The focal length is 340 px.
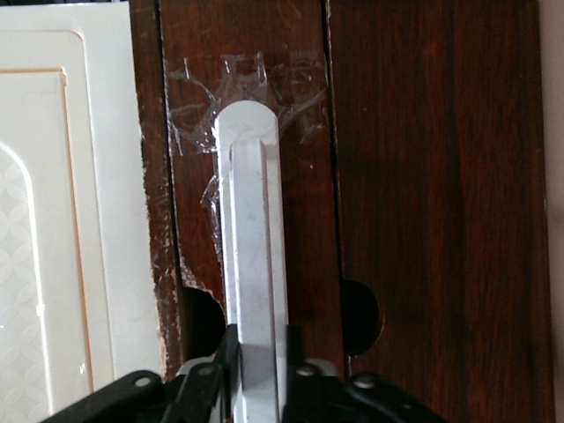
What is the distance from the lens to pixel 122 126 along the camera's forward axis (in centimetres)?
18.0

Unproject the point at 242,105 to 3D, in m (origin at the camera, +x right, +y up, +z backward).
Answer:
(-0.020, 0.052, -0.161)

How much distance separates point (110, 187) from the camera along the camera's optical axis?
7.17 inches

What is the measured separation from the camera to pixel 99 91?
0.178 m

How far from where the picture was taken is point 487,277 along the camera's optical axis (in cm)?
18.3

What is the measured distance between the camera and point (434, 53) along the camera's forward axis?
174mm

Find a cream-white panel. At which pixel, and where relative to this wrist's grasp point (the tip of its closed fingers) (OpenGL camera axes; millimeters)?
[62, 220], offset (-108, 50, -20)

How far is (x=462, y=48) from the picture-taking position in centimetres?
17.4

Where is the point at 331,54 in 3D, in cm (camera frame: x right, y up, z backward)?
(2.4, 8.1, -17.0)

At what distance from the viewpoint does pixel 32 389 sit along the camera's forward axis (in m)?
0.189

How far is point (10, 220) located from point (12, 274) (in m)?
0.029

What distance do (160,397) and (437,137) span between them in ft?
0.551

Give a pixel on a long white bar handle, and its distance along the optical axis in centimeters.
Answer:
(251, 220), 14.2 centimeters

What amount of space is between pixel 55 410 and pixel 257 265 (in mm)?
154

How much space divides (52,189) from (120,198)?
1.43 inches

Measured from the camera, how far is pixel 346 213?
0.177 metres
